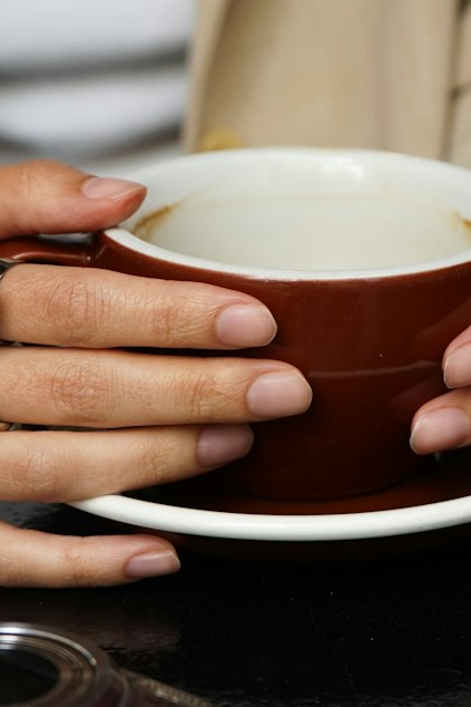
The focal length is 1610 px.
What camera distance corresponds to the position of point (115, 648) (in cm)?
52

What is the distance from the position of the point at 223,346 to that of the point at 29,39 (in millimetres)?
606

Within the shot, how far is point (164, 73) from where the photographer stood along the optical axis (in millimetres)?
1129

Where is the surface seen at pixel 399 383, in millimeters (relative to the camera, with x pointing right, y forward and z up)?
(55, 545, -10)

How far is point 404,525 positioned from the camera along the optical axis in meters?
0.52

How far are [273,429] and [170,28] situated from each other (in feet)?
2.00

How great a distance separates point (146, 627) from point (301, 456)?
8 cm

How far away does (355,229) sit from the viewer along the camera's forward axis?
0.66m

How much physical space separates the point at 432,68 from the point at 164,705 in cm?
68

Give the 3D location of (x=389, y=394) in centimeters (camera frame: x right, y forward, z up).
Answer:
(5, 55, -1)

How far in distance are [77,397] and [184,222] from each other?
0.34 ft

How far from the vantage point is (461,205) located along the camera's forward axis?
62 cm

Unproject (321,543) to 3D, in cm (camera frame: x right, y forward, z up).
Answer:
(3, 54, -6)

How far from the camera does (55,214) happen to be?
1.88ft

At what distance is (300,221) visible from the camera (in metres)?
0.66

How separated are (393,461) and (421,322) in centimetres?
6

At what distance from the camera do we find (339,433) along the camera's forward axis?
0.55 m

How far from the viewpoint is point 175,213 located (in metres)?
0.63
